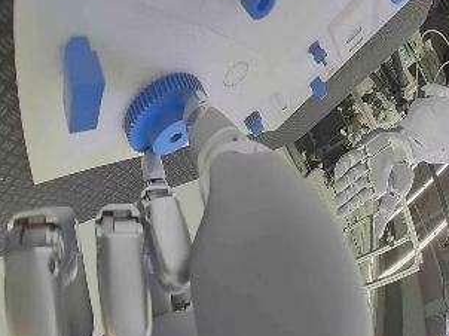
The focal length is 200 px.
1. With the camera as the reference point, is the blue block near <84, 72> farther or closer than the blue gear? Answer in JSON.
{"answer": "closer"}
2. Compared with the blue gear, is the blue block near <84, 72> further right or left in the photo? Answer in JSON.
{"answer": "left"}
